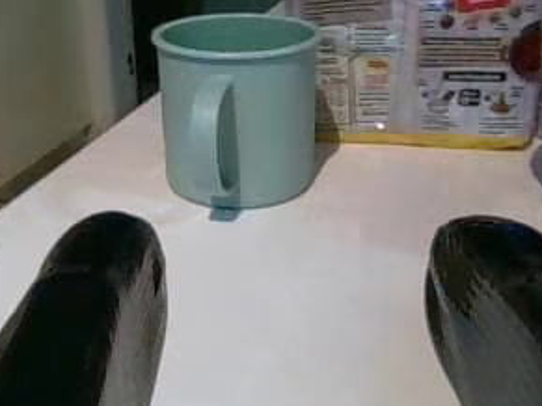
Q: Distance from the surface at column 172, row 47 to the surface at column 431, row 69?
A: A string stretched from the surface at column 431, row 69 to the surface at column 172, row 47 would measure 5.9 inches.
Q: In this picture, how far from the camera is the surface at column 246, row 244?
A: The depth of the surface at column 246, row 244 is 13.3 inches.
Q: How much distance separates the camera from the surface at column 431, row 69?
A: The surface at column 431, row 69 appears at a camera distance of 16.3 inches.
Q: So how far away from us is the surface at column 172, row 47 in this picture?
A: The surface at column 172, row 47 is at a depth of 13.5 inches.
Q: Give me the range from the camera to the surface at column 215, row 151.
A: From where the picture was taken, the surface at column 215, row 151 is about 13.4 inches away.
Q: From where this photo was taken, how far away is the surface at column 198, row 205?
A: The range from the camera to the surface at column 198, row 205 is 14.7 inches.
